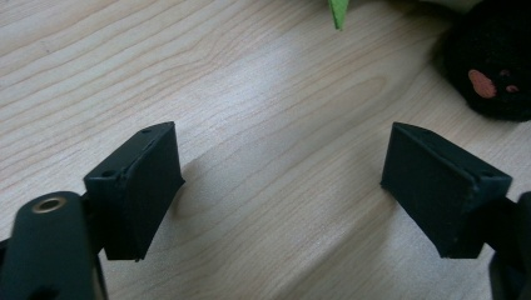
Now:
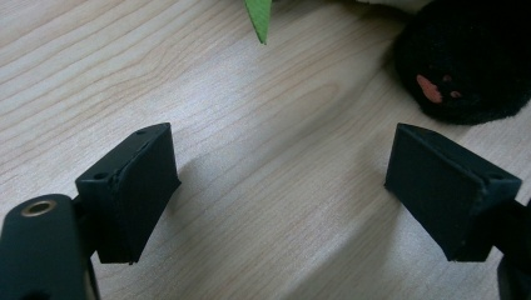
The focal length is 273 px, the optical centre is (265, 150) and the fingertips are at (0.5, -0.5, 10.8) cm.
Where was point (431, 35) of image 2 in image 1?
[491, 29]
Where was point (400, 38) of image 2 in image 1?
[450, 34]
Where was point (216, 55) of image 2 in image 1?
[266, 45]
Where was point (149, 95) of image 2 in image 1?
[203, 80]
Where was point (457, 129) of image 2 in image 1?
[505, 125]
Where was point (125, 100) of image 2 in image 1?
[180, 84]
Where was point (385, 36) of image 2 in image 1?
[429, 34]
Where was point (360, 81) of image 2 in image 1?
[407, 76]
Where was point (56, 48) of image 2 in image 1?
[112, 32]
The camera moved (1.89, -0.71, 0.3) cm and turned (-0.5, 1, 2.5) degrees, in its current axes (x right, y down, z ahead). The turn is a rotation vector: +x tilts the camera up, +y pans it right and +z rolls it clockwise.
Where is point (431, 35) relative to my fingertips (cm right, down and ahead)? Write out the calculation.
Same point in image 1: (491, 29)
Lens distortion: small
Without the rotation = (491, 29) rotated by (0.5, -1, -2.5) degrees = (479, 18)
Shift in x = 479 - 431 = 48 px
Pixels from centre = 479 - 265 = 214 px
Depth = (focal length * move right - pixels from centre * move ahead) / shift = (273 * 1.89 - 214 * 0.3) / 48 = (515.97 - 64.2) / 48 = 451.77 / 48 = 9.4 cm
Right of the camera = (x - centre x) * depth / focal length = (431 - 265) * 9.4 / 273 = 5.7 cm
Down from the camera = (y - centre y) * depth / focal length = (35 - 150) * 9.4 / 273 = -4.0 cm
From the fingertips = (right, down, depth) - fingertips = (5.7, -4.0, 9.4) - (0.5, -0.5, 10.8) = (5.2, -3.5, -1.4) cm
If I closed now, would that point be between the fingertips? no
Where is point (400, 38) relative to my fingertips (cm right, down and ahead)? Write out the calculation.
Same point in image 1: (450, 34)
Lens distortion: small
Without the rotation = (450, 34) rotated by (0.5, -1, -2.5) degrees = (439, 25)
Shift in x = 439 - 400 = 39 px
Pixels from centre = 439 - 265 = 174 px
Depth = (focal length * move right - pixels from centre * move ahead) / shift = (273 * 1.89 - 174 * 0.3) / 39 = (515.97 - 52.2) / 39 = 463.77 / 39 = 11.9 cm
Right of the camera = (x - centre x) * depth / focal length = (400 - 265) * 11.9 / 273 = 5.9 cm
Down from the camera = (y - centre y) * depth / focal length = (38 - 150) * 11.9 / 273 = -4.9 cm
From the fingertips = (right, down, depth) - fingertips = (5.9, -4.9, 11.9) - (0.5, -0.5, 10.8) = (5.4, -4.4, 1.1) cm
If I closed now, would that point be between the fingertips? no
